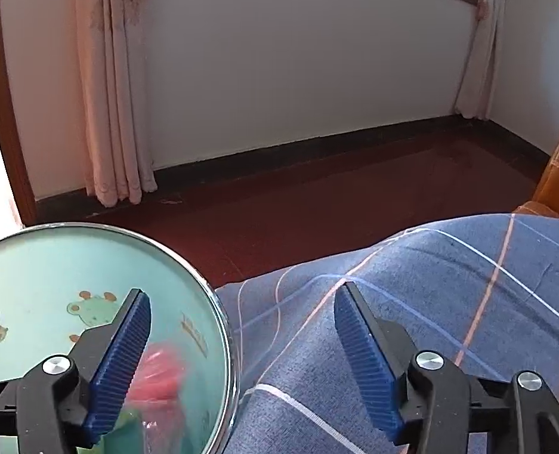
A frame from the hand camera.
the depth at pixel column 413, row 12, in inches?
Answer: 57.8 inches.
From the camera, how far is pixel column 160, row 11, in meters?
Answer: 0.879 meters.
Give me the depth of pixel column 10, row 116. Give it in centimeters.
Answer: 78.4 centimeters.
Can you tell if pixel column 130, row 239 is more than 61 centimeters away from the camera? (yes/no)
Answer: No.
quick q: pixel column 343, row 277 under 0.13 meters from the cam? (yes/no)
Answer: No.
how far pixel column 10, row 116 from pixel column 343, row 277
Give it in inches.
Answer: 39.8 inches.
